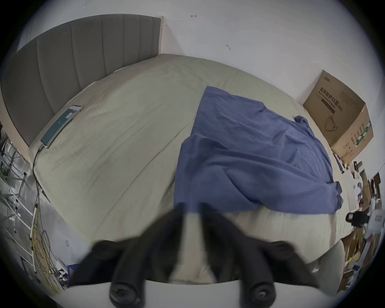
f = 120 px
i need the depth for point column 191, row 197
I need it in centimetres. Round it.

16

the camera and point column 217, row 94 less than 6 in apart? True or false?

false

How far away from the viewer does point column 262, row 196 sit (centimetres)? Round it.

17

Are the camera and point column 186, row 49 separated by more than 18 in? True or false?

true

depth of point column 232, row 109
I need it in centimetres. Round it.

31

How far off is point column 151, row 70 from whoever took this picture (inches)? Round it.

17

